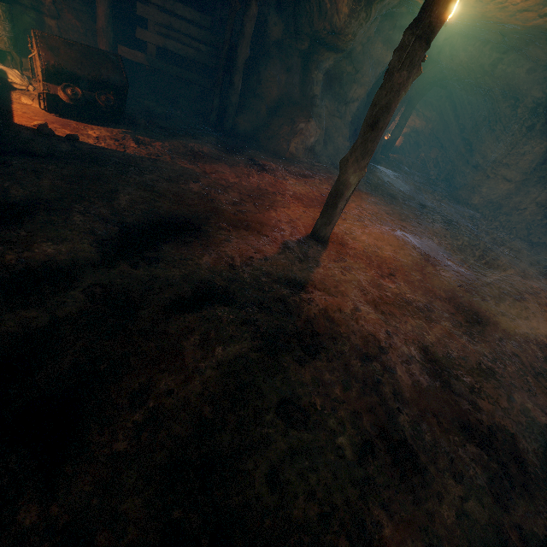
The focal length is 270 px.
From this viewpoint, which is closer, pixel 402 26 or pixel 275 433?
pixel 275 433

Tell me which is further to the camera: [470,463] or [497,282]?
[497,282]

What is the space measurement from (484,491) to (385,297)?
248 cm

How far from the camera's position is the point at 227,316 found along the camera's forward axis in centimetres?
280

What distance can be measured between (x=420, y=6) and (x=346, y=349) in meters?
9.69

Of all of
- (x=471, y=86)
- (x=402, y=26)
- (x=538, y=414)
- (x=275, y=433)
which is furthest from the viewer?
(x=471, y=86)

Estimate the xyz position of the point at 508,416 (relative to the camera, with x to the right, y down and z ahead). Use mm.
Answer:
(2734, 1668, 3188)

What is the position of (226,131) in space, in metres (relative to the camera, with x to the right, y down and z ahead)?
(-1.50, -4.50, 8.66)

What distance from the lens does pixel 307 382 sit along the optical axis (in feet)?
8.34

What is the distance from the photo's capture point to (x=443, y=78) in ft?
44.4

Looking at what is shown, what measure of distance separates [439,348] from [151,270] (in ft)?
12.9

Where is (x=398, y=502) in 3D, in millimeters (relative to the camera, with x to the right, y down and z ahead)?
(950, 1736, 2076)

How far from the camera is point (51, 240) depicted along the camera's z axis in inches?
114

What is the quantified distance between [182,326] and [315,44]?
10.1 m

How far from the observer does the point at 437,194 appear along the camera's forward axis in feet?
41.6

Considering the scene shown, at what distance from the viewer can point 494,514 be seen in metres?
2.28

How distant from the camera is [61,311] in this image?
2424mm

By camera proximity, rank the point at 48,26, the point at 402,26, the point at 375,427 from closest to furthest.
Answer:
the point at 375,427, the point at 48,26, the point at 402,26

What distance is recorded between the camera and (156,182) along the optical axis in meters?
4.69

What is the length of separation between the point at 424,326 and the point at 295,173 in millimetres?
5581

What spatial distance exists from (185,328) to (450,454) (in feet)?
8.99

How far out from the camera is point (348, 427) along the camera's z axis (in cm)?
236

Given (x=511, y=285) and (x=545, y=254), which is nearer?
(x=511, y=285)
